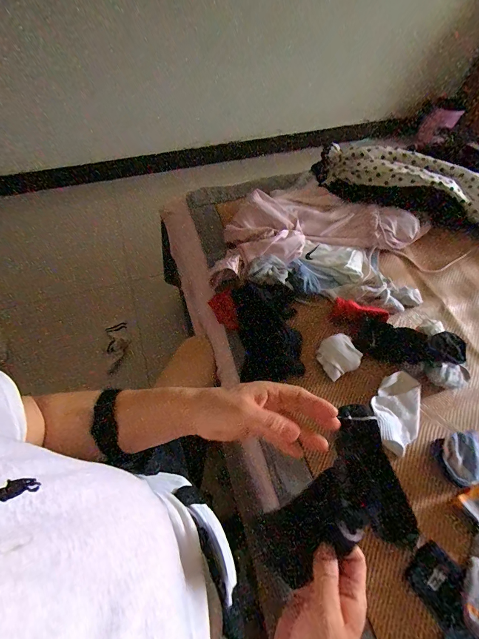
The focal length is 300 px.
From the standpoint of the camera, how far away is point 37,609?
0.16 metres

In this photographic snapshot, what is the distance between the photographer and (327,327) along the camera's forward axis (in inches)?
25.74

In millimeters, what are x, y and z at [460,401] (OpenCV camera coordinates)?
(426, 158, 584)

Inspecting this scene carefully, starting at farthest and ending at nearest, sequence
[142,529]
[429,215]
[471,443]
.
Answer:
[429,215], [471,443], [142,529]

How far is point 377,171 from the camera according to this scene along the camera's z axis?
790 millimetres

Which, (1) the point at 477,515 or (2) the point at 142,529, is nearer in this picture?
(2) the point at 142,529

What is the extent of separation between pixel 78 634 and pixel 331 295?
632 mm

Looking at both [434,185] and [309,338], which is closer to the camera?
[309,338]

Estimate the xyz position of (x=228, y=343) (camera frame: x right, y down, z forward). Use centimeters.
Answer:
(-2.6, 5.6, 69.1)

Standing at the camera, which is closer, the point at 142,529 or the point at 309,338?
the point at 142,529

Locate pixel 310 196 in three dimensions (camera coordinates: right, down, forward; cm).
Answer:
(19.0, -32.9, 80.7)

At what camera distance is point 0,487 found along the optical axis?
18.1 cm

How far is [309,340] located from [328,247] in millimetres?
263

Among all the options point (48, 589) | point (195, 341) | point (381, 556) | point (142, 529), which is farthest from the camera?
point (195, 341)

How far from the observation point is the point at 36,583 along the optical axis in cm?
16.2

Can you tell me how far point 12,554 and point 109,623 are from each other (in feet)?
0.25

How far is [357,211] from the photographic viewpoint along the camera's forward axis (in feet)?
2.57

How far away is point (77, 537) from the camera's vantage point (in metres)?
0.19

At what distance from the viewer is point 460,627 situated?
0.41m

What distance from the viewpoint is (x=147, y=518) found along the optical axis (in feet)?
0.79

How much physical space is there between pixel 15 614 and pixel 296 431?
224 mm

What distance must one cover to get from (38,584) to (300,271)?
637 mm

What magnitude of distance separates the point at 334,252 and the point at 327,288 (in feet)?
0.41
